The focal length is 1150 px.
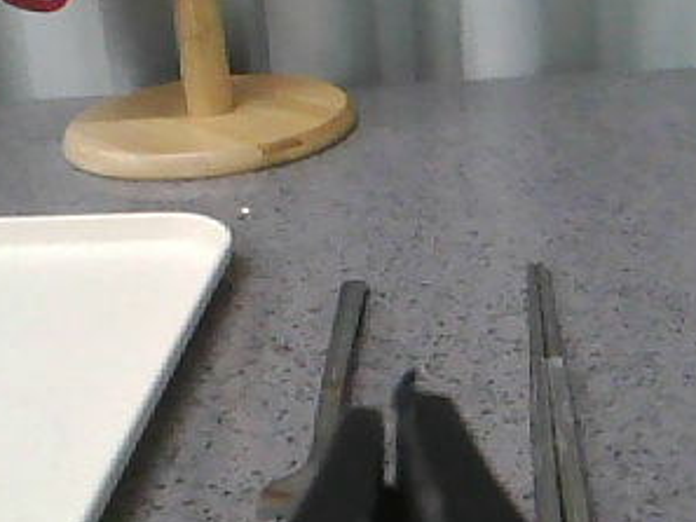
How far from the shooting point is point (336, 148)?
0.56m

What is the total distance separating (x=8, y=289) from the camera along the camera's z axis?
17.09 inches

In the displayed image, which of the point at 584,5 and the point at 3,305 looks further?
the point at 584,5

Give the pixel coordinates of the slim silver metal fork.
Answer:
(326,406)

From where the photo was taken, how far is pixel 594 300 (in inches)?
15.47

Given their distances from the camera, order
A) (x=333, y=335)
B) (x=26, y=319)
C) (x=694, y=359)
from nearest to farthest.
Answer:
(x=694, y=359) → (x=333, y=335) → (x=26, y=319)

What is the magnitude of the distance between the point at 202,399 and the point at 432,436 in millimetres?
257

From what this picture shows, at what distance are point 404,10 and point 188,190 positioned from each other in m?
0.21

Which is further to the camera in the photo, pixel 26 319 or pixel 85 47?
pixel 85 47

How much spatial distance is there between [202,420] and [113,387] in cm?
3.6

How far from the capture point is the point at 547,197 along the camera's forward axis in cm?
48.3

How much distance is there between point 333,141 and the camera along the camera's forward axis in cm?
56.6

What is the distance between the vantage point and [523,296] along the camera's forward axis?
1.316 ft

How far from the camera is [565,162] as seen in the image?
0.52m

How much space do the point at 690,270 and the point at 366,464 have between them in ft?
1.09

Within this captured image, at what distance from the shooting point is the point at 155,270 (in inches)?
17.33

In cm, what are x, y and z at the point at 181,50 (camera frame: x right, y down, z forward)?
(-8.4, -10.7, 57.9)

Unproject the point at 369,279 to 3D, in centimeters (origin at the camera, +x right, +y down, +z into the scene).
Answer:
(0.8, 0.7, 42.2)
